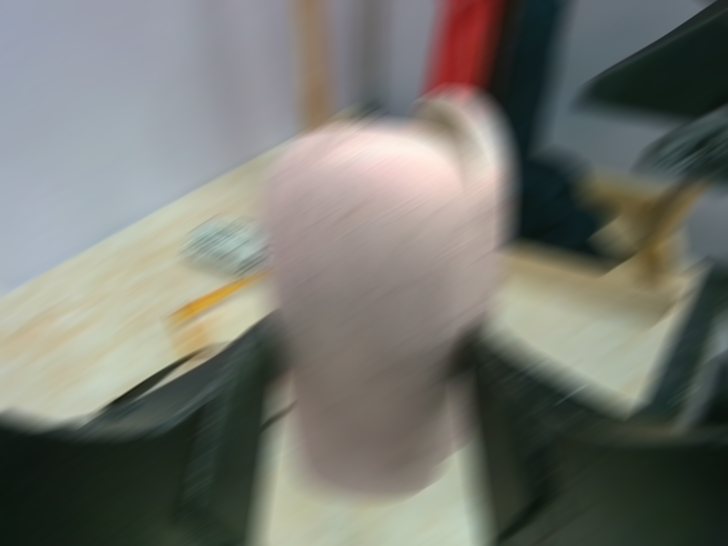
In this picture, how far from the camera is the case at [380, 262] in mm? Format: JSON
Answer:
{"value_mm": 109}
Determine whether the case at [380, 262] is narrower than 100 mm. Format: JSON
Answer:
{"value": true}
